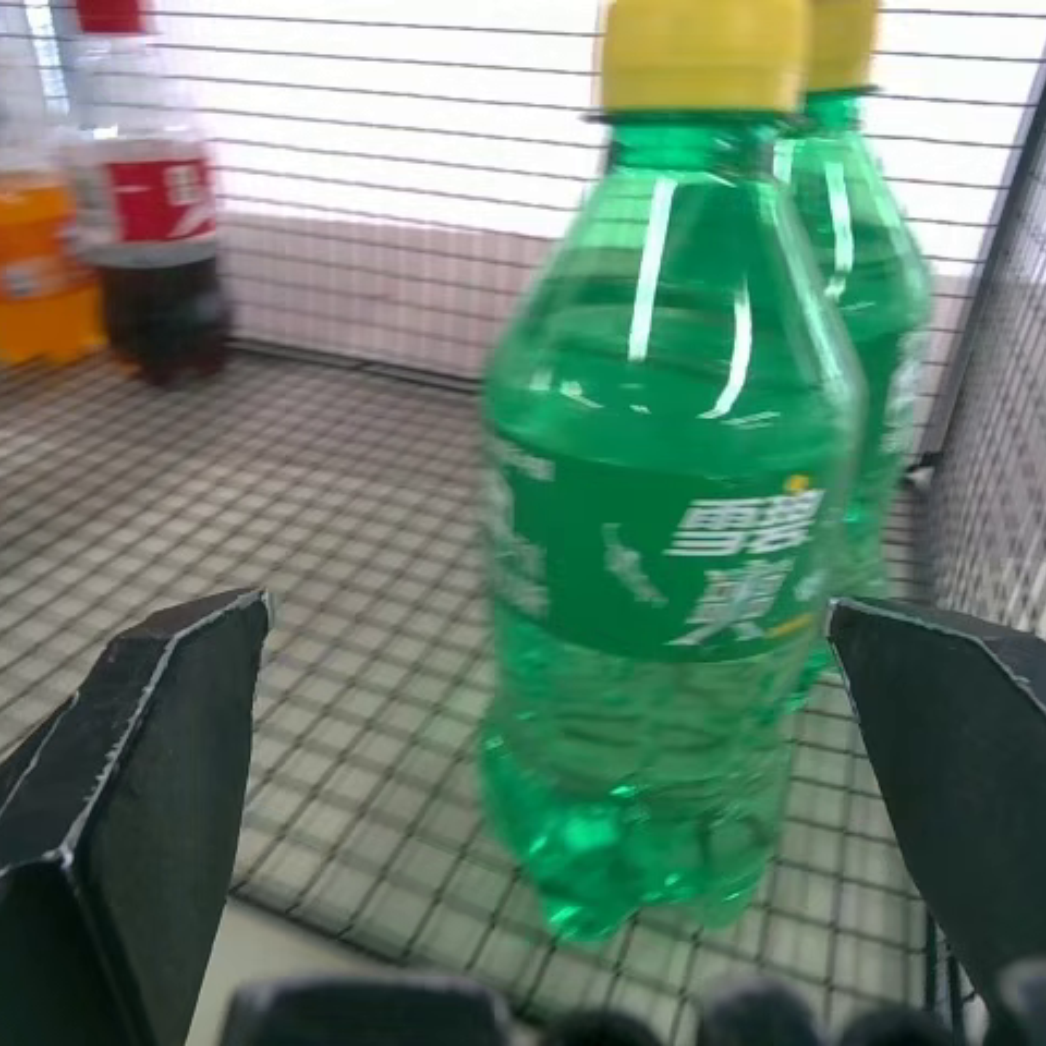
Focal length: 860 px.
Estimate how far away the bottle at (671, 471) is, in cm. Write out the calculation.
Physical size ~ 5.7 cm
Edge pixels: (486, 470), (856, 472)
Size in the image = sqrt((856 - 486)**2 + (472 - 470)**2) = 370 px
Distance from the camera = focal length * physical size / size in the image = 860 * 5.7 / 370 = 13.2 cm
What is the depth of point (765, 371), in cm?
12.0
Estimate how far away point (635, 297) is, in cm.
12.2
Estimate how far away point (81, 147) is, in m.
0.351
